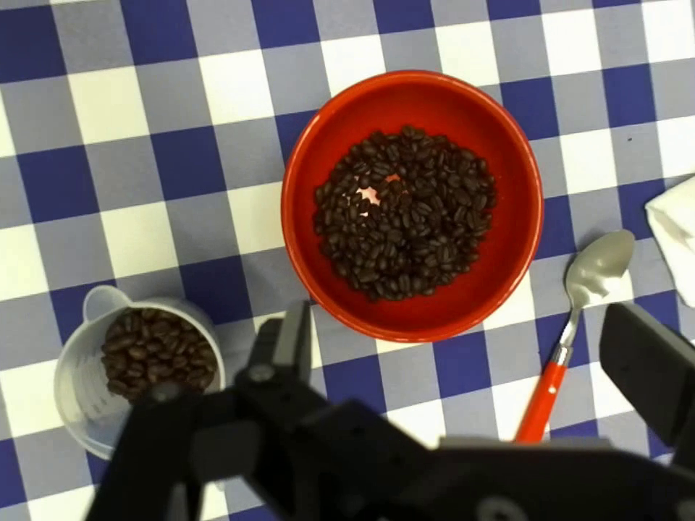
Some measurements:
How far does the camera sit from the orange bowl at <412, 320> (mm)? Its depth is about 351 mm.
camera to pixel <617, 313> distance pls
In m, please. Depth: 0.149 m.
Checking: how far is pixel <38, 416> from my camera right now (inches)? 13.6 in or so.
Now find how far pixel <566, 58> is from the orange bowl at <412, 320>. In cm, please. I'd say 22.1 cm.
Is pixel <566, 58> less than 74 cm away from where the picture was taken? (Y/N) Y
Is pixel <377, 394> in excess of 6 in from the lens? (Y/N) Y
